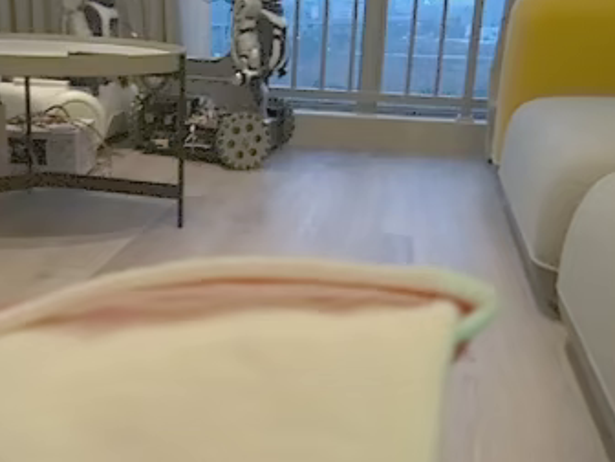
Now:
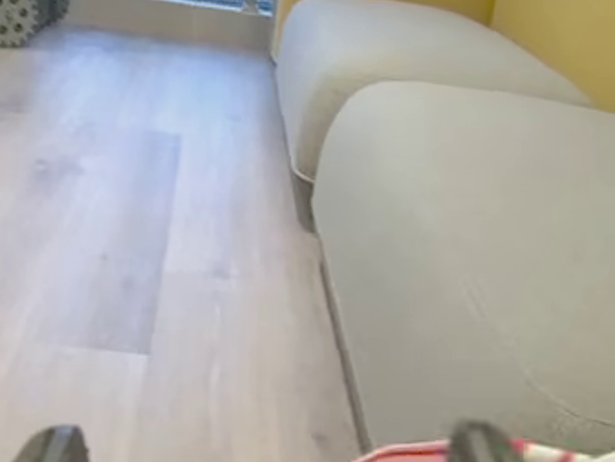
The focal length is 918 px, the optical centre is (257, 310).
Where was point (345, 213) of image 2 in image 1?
[603, 287]
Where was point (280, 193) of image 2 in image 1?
[515, 284]
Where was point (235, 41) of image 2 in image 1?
[451, 149]
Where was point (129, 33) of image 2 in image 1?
[350, 150]
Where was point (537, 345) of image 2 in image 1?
out of view
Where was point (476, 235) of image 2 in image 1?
out of view
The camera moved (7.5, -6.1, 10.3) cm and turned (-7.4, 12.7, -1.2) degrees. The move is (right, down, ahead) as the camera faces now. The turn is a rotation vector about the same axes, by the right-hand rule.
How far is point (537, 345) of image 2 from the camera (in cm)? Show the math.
Match in image 1: out of view, so can't triangulate
Estimated depth ≈ 73.9 cm
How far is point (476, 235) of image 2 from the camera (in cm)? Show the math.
Match in image 1: out of view, so can't triangulate
Estimated depth ≈ 94.1 cm
